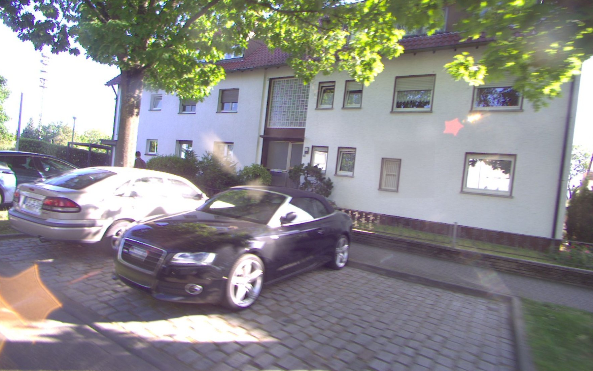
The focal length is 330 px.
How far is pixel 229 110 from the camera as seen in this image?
59.3 ft

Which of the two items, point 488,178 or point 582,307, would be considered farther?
point 488,178

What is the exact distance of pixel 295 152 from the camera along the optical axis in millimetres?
16152

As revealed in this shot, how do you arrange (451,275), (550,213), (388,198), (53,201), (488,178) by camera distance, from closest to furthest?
(53,201)
(451,275)
(550,213)
(488,178)
(388,198)

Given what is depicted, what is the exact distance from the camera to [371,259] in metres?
6.95

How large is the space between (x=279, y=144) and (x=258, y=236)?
12870mm

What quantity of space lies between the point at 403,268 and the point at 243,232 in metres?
3.80

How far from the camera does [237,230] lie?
397cm

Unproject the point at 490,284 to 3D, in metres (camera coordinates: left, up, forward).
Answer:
(-3.43, -1.68, 5.85)

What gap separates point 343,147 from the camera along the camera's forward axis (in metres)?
14.4

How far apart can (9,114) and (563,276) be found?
150ft

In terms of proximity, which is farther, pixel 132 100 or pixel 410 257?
pixel 132 100

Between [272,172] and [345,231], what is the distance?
1093 cm

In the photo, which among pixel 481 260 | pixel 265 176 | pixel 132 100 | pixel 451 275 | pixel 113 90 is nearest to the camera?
pixel 451 275

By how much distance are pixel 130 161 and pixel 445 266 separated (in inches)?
316

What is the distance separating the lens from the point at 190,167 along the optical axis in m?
12.1

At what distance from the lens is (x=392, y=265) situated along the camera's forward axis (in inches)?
255

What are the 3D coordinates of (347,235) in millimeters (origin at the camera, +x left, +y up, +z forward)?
(-999, -940, 6466)

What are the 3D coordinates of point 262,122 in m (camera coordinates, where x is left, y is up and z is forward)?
(1.73, 3.04, 16.73)

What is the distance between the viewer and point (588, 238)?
1017 cm

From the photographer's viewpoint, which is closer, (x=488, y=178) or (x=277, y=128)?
(x=488, y=178)

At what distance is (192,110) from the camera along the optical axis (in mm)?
22017

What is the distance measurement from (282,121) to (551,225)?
11.3 metres
